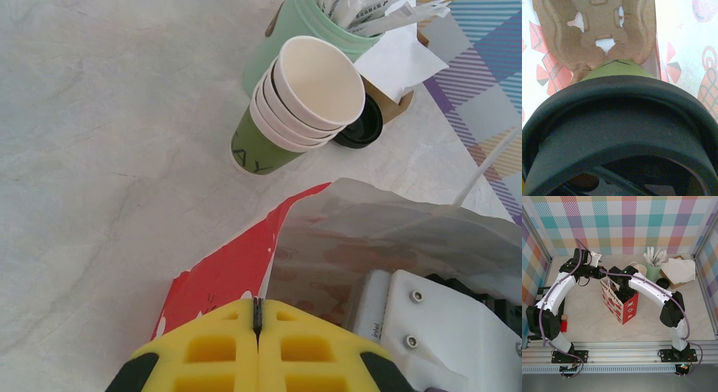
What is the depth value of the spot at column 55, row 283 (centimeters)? about 27.8 centimetres
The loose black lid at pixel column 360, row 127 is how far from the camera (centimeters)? about 48.1 centimetres
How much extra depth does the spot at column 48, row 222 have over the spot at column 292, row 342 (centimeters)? about 21.9 centimetres
